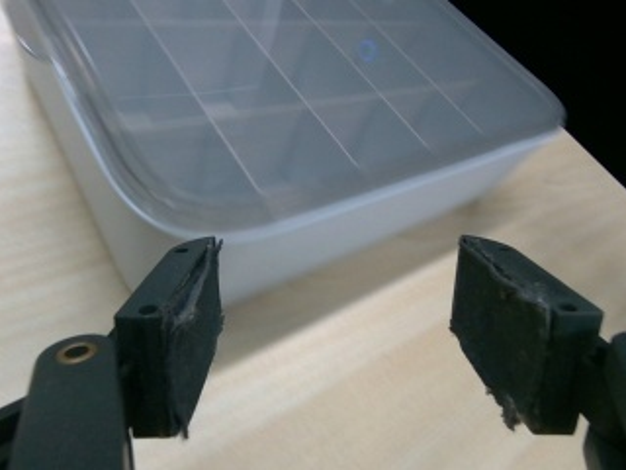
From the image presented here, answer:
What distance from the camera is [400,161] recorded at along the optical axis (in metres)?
0.213

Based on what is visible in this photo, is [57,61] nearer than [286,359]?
Yes

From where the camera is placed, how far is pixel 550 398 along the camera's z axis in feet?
0.238

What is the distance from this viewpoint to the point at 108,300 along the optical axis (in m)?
0.199

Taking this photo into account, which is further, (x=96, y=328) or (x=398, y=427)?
(x=398, y=427)

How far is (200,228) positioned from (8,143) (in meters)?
0.157

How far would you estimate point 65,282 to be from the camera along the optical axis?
196 mm

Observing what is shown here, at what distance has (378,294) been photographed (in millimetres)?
265

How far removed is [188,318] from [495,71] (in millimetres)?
342

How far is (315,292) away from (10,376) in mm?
149

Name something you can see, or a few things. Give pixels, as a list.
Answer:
- clear lid (282, 89)

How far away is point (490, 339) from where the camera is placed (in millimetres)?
86

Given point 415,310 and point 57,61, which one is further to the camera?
point 415,310

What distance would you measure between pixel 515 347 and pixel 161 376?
0.206ft

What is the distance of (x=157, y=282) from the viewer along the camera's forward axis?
79 mm

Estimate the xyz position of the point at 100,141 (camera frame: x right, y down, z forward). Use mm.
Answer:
(-76, -33, 150)

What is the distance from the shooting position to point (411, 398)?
0.232 m

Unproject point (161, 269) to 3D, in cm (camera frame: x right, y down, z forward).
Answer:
(-3.0, 0.7, 8.4)
